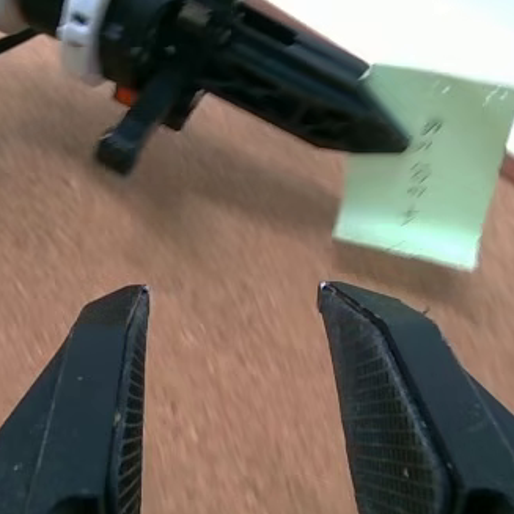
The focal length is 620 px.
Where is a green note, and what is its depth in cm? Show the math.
Pixel: (417, 201)
Opposite edges: (402, 253), (445, 76)
Apparent span = sqrt((445 - 402)^2 + (253 - 76)^2) = 182 px
Real span: about 6.4 cm
Depth = focal length * real span / apparent span = 620 * 6.4 / 182 = 21.8 cm
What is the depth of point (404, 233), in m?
0.23
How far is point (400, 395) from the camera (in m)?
0.07
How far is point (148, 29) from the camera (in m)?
0.19
